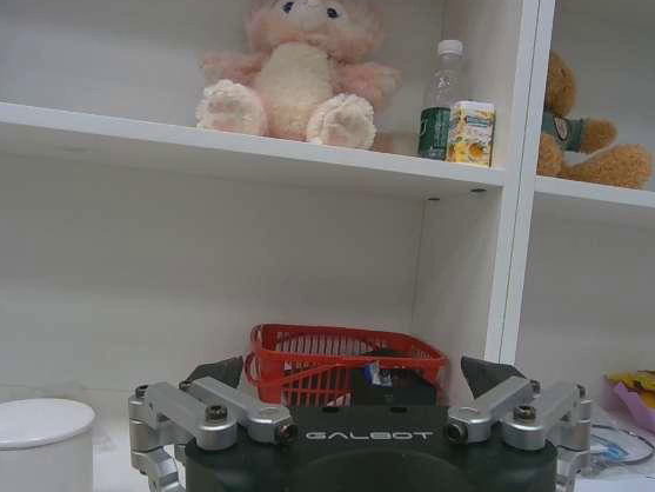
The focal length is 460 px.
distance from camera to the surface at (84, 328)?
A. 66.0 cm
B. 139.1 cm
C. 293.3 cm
A. 66.0 cm
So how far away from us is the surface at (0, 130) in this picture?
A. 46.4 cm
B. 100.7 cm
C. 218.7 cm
A. 46.4 cm
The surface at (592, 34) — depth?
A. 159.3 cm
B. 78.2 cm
B. 78.2 cm
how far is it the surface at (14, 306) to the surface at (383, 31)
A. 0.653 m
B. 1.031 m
A. 0.653 m
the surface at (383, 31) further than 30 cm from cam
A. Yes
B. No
A. Yes
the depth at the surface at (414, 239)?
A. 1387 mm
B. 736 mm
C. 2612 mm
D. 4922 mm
B. 736 mm
